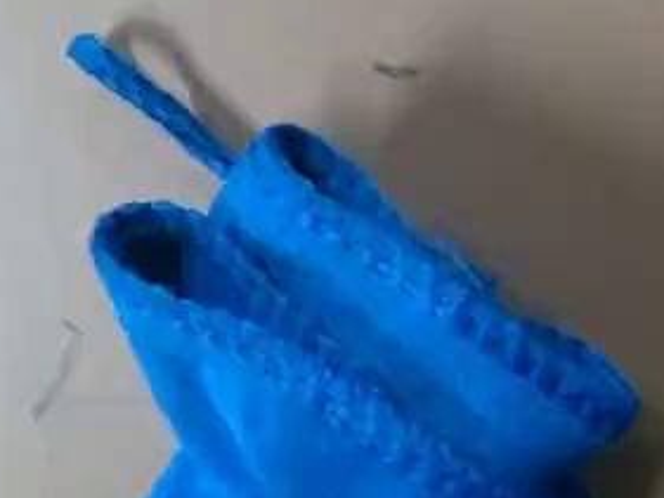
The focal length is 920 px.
- How do the blue cloth near <348, 421> and pixel <513, 17> compare, which is closer to the camera?
- The blue cloth near <348, 421>.
- Give the 3D distance separating pixel <544, 298> and pixel <386, 220>.
- 46mm.
- What is the distance between the blue cloth near <348, 421> and pixel <142, 494>, measured point to point?
- 78mm.
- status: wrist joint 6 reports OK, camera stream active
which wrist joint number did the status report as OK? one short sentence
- The status reported joint 6 as OK.
- is pixel <142, 494> further away than 280mm from cam
- No.
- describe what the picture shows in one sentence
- A blurry close-up of a bright blue fabric item with folded, stitched-looking edges and a thin loop or strap, lying on a plain beige-grey surface.
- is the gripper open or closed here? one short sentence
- I can't tell, as no gripper fingers are visible in the photo.
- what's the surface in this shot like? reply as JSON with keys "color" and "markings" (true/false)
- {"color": "beige-grey", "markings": true}
